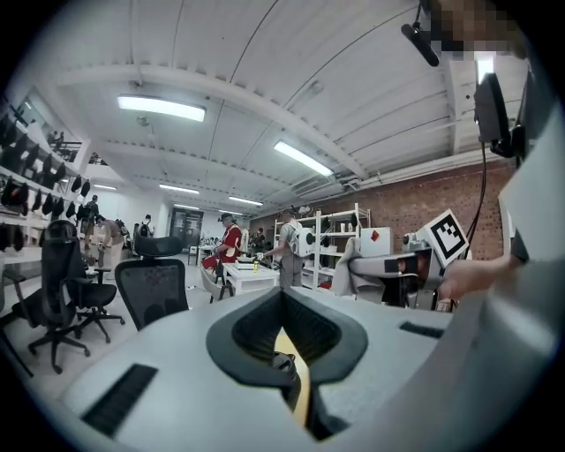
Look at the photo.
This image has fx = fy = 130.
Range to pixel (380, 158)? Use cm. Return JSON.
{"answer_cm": 224.5}
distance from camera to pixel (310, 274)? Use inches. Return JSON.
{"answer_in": 127.3}
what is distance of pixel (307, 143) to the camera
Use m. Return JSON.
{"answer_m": 2.154}
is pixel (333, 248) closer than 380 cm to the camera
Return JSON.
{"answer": true}
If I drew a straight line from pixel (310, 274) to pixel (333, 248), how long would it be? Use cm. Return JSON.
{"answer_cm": 93.3}
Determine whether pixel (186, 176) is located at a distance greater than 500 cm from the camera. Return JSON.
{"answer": false}
